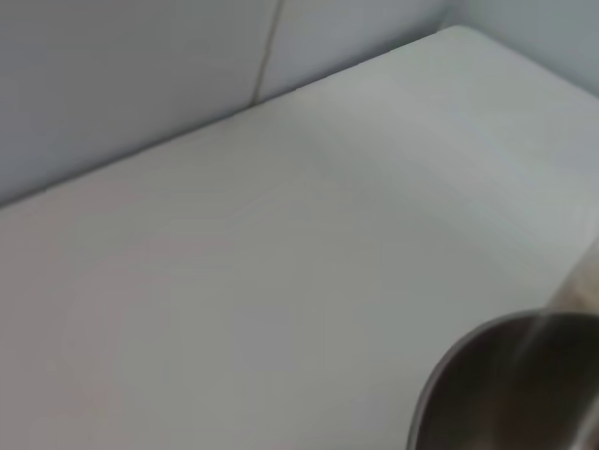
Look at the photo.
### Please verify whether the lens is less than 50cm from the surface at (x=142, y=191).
Yes.

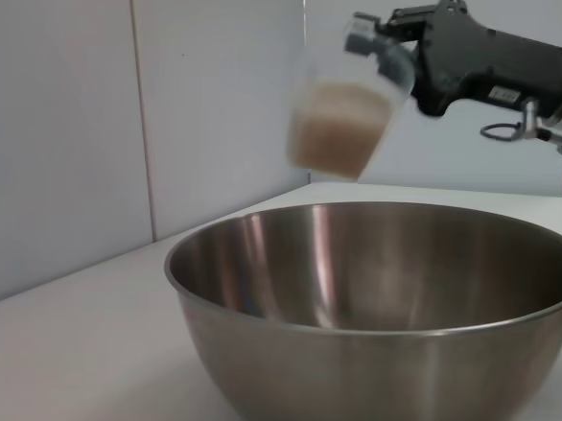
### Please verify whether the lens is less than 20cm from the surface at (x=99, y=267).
No.

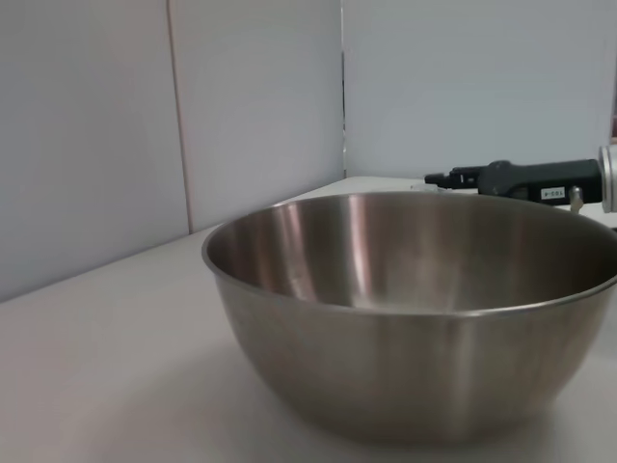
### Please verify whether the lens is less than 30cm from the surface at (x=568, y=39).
No.

